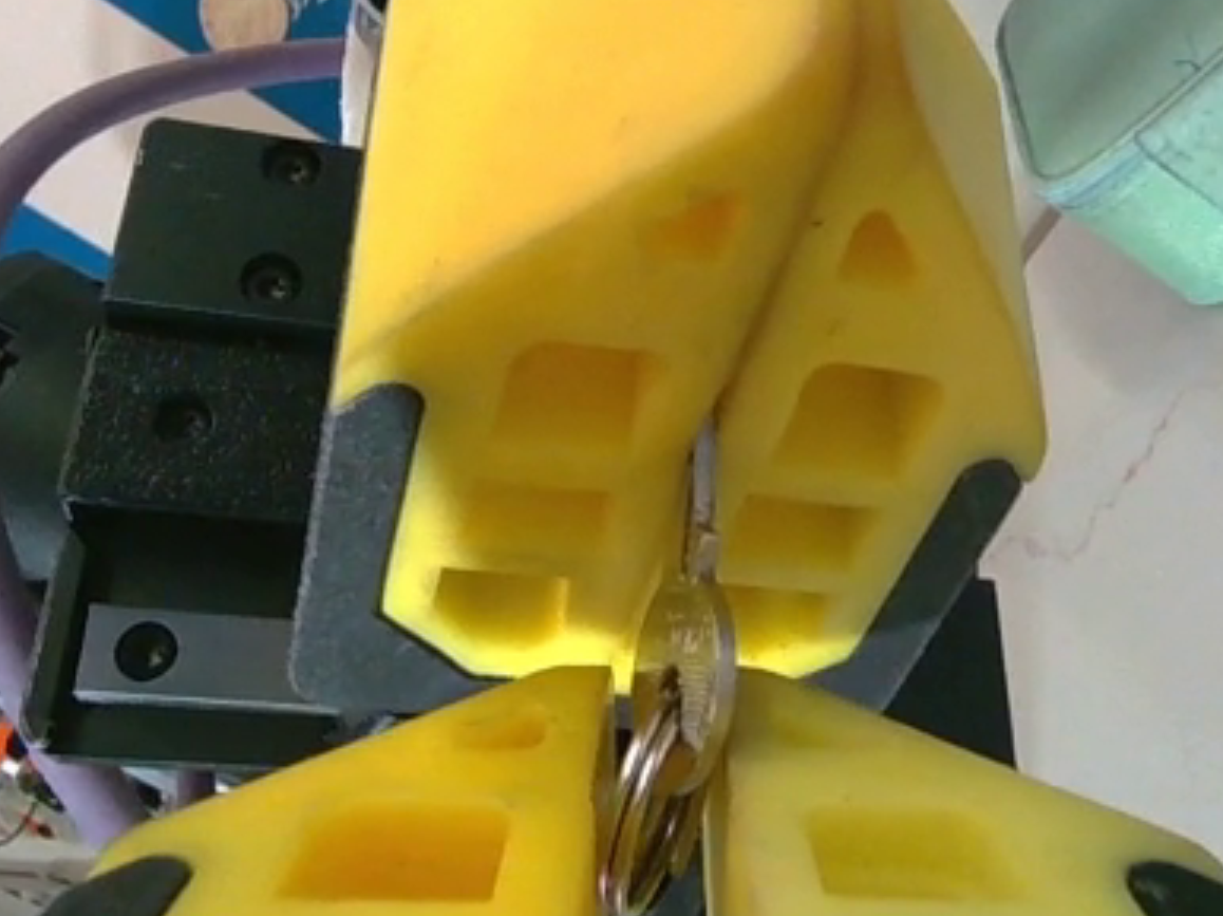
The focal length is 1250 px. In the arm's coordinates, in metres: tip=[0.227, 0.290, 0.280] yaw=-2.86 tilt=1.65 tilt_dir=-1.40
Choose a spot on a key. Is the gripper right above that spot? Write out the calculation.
Key: pixel (692, 660)
Spot straight below the gripper: (658, 724)
Gap right in the image ≈ 0.012 m
Gap up in the image ≈ -0.010 m (measured in the arm's xy plane; from this camera angle, the point appears above the landing spot)
Image right, in the arm's axes = (cos(yaw), sin(yaw)) = (cos(-2.86), sin(-2.86)) = (-0.961, -0.278)
Image up, in the arm's axes = (-sin(yaw), cos(yaw)) = (0.278, -0.961)
Move = gap right × image right + gap up × image up = 0.012 × (-0.961, -0.278) + (-0.010) × (0.278, -0.961) = (-0.014, 0.006) m
New position = tip + move = (0.227, 0.290) + (-0.014, 0.006) = (0.213, 0.296) m
Length of the move = √((-0.014)² + 0.006²) = 0.015 m
Lined up (within 0.02 m)? 0.015 < 0.02, so yes
